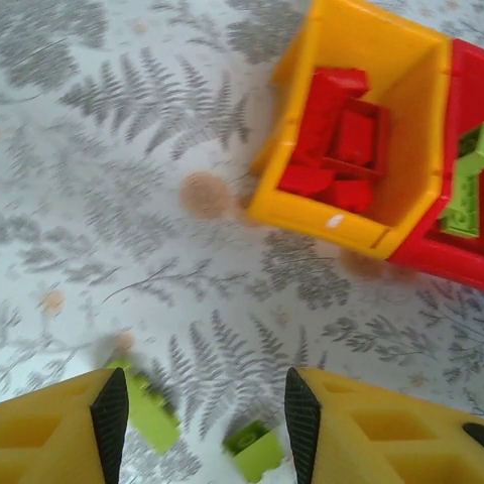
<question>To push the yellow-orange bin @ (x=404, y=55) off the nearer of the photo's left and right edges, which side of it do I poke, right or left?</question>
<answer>left</answer>
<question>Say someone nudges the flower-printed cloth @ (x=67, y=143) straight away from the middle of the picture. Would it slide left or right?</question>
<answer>left</answer>
